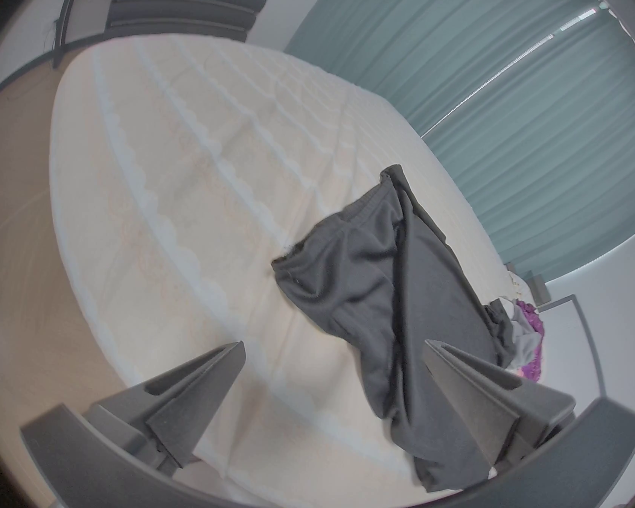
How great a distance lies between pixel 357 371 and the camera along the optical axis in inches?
5.94

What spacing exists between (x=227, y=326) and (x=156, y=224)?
0.088 metres

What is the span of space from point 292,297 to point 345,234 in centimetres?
8.0

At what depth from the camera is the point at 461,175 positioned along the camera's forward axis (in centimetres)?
118.2

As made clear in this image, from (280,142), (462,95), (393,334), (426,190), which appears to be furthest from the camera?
(462,95)

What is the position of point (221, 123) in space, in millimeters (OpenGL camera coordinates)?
(-110, 145, -181)

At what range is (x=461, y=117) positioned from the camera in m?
0.972

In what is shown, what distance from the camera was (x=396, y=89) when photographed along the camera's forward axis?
1.133 m

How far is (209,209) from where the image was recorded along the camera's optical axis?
14.3 cm

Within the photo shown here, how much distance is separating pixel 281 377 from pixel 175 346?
0.071 m

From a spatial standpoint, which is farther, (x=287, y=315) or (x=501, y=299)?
(x=501, y=299)

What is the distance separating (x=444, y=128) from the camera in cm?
108.6

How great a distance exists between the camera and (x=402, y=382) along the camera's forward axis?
0.149m

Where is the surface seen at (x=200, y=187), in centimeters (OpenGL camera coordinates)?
(-9.8, 5.4, -14.5)

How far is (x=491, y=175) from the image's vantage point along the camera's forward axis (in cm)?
103.9

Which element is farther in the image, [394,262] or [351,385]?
[394,262]

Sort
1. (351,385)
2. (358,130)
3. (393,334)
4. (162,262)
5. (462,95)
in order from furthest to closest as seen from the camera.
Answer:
(462,95) → (358,130) → (393,334) → (351,385) → (162,262)

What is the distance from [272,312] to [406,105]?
1.705 metres

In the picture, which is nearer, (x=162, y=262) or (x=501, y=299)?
(x=162, y=262)

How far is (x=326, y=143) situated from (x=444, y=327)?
32.8 cm

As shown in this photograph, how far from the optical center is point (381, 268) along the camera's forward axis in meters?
0.210

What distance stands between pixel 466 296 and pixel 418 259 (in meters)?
0.181

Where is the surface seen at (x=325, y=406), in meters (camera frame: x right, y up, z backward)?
(0.004, -0.116, -0.125)
